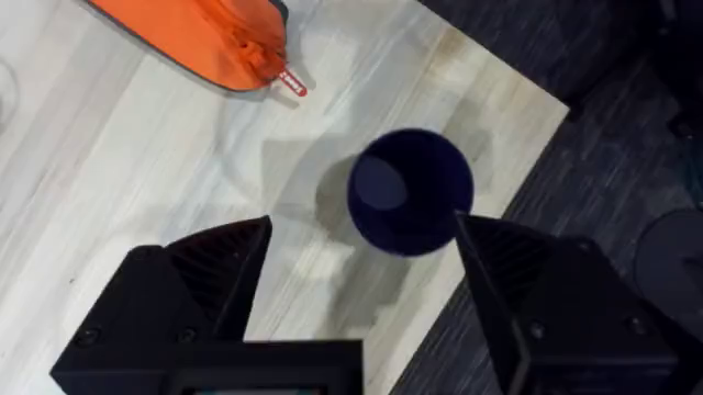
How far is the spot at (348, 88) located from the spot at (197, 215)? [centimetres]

16.1 cm

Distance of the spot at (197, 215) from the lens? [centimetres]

32.5 cm

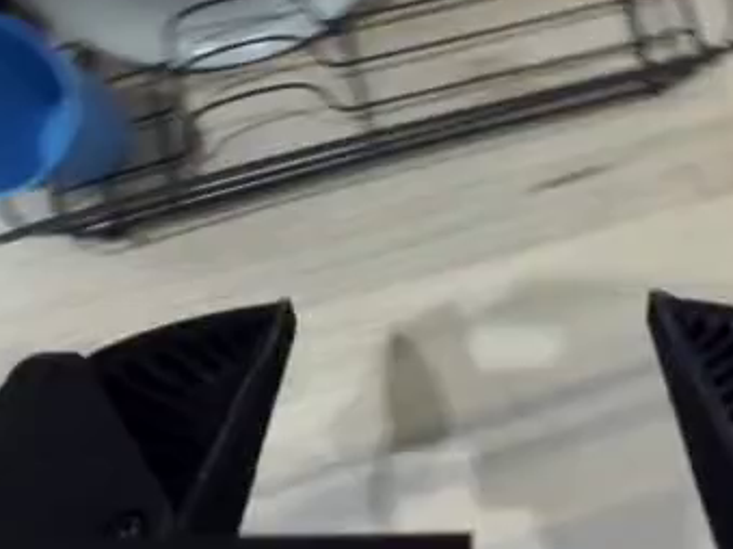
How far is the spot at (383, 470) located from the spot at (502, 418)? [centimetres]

6.9 cm

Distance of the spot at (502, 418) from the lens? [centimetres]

42.6 cm

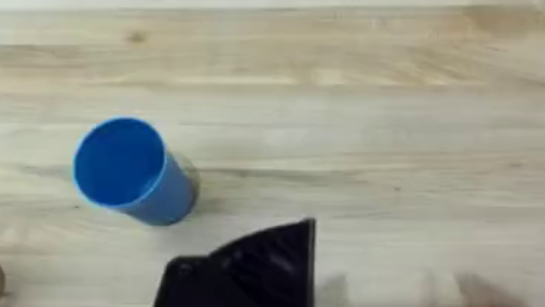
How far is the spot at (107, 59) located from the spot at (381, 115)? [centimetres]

29.7 cm

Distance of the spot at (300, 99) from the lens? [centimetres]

54.3 cm

